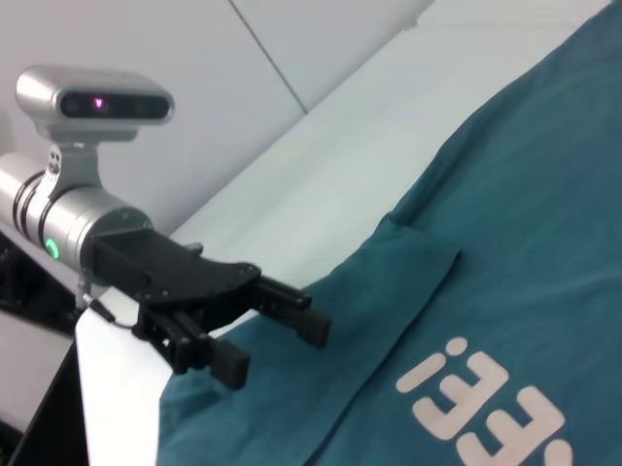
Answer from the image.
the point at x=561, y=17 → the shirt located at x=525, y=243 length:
30.3 cm
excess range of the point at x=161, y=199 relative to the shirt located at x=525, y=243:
39.4 cm
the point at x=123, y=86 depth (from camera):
38.0 cm
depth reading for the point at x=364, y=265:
45.7 cm
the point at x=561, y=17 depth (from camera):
57.8 cm
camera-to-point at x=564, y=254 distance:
36.5 cm
